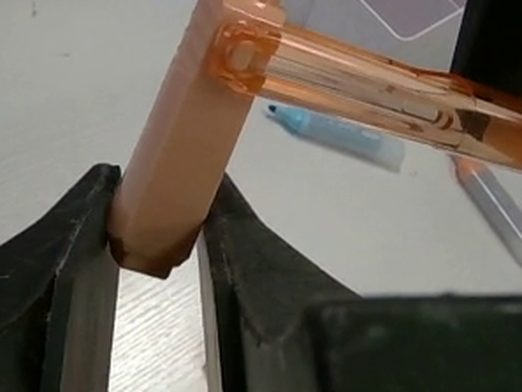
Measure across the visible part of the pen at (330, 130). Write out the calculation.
Actual span ≈ 10.6 cm
Edge pixels: (268, 107), (403, 157)
Span in pixels = sqrt((403 - 268)^2 + (157 - 107)^2) = 144 px
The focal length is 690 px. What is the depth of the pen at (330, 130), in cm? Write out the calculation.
Distance from the camera = focal length * actual span / span in pixels = 690 * 10.6 / 144 = 50.8 cm
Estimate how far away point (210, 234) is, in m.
0.107
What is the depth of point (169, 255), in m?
0.123
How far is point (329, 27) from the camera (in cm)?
54.8
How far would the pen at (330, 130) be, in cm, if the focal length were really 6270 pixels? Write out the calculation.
Distance from the camera = focal length * actual span / span in pixels = 6270 * 10.6 / 144 = 461.5 cm
